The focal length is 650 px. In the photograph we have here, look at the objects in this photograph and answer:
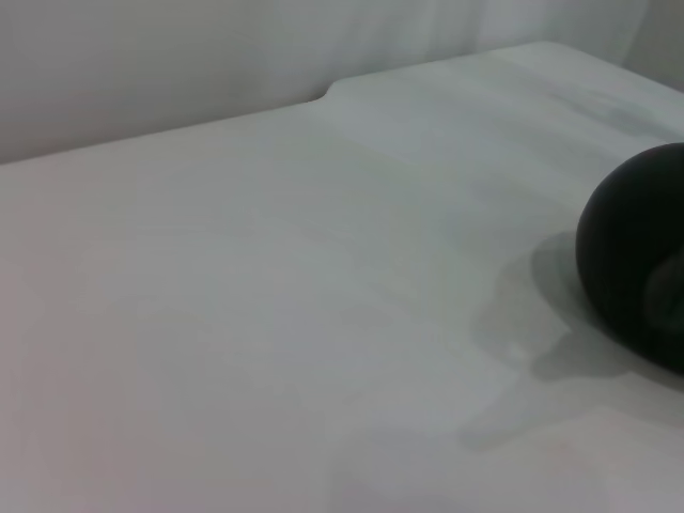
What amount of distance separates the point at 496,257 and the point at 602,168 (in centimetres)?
19.1

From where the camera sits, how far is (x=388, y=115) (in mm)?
524

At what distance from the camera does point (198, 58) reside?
458 millimetres

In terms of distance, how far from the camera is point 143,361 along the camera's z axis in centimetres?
26.4

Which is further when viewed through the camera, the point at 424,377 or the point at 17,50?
the point at 17,50

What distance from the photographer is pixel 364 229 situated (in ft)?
1.235

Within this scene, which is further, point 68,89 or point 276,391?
point 68,89

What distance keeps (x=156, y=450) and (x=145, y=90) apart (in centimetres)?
28.5

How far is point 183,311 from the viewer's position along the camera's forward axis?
0.292 m

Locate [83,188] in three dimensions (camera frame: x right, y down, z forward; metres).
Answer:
(-0.138, -0.039, 0.361)

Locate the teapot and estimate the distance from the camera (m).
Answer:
(641, 258), 0.291 m

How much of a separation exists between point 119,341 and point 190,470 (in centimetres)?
7.1

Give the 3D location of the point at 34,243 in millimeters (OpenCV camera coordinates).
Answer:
(-143, -8, 314)

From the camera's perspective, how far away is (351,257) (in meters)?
0.350

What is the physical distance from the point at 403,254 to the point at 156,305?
0.454 feet

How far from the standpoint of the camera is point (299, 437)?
9.69 inches

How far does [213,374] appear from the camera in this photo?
0.265 m

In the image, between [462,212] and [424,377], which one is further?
[462,212]
